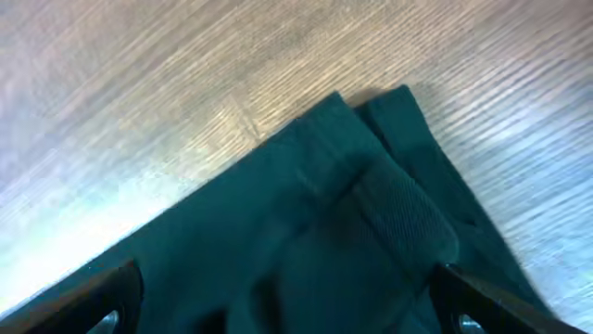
1. Exercise: find the lateral displacement from the fingertips to the dark green garment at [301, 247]. Measure in millimetres.
Right by 4 millimetres
2. I need the approach-axis distance from the fingertips to the dark green garment. Measure in millimetres.
Approximately 46 millimetres
